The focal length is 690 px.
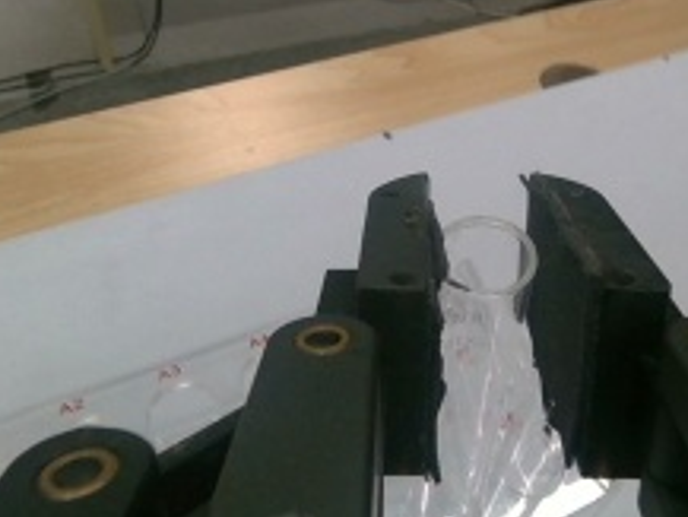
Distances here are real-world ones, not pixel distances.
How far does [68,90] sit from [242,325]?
139.8 cm

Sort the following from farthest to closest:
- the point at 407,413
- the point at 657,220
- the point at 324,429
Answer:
1. the point at 657,220
2. the point at 407,413
3. the point at 324,429

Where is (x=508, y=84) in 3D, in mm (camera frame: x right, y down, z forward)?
(105, -111, 426)

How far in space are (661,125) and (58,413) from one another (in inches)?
13.11

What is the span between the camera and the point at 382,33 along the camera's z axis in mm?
1681

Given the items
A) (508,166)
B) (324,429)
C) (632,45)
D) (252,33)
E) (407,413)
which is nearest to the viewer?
(324,429)

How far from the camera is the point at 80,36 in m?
1.638

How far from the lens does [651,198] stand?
0.331 m

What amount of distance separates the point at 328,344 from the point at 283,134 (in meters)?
0.323

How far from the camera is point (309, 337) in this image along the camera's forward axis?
0.250 ft

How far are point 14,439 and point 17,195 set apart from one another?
0.211 meters

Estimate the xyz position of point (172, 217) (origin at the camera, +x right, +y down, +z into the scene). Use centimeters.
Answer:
(-7.6, -1.9, 31.8)

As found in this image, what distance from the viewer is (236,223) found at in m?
0.315

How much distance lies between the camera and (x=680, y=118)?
0.373m

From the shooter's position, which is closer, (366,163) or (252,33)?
(366,163)

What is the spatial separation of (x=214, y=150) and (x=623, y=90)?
23.9 cm

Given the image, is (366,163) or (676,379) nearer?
(676,379)

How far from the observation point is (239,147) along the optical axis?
38.1 centimetres

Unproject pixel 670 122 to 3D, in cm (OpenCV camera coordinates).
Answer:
(18.5, -7.7, 37.0)

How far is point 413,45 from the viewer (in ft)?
1.482

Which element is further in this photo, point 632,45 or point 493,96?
point 632,45

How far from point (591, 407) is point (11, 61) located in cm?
173.6

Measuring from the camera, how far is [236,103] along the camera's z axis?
406mm
